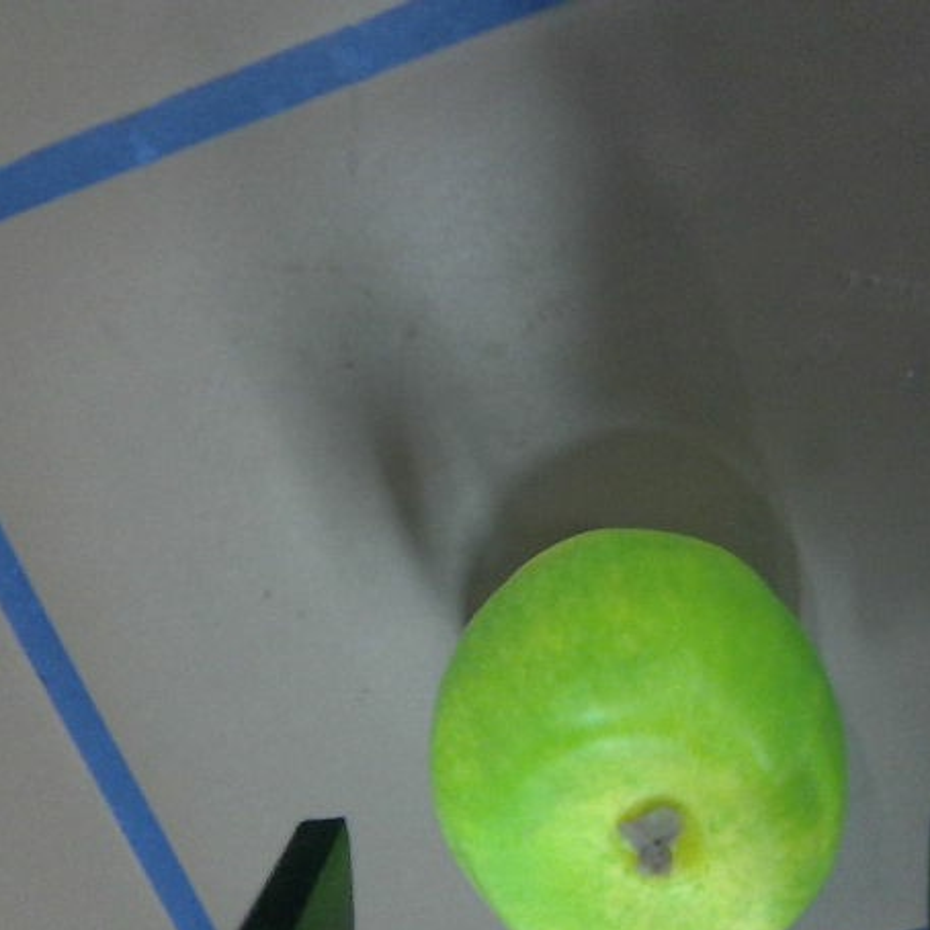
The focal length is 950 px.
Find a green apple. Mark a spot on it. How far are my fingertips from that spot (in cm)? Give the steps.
Where the fingertips would meet: pixel (634, 836), depth ~ 16.0 cm
Green apple: pixel (640, 752), depth ~ 14.8 cm
Forward = object depth - fingertip depth = 14.8 - 16.0 = -1.2 cm
Right of the fingertips ~ 0.0 cm
Down from the fingertips ~ -1.7 cm
Straight-line distance = sqrt(forward**2 + right**2 + down**2) = sqrt((-1.2)**2 + 0.0**2 + (-1.7)**2) = 2.1 cm
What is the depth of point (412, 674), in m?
0.22
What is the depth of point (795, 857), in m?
0.15
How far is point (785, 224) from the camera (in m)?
0.19
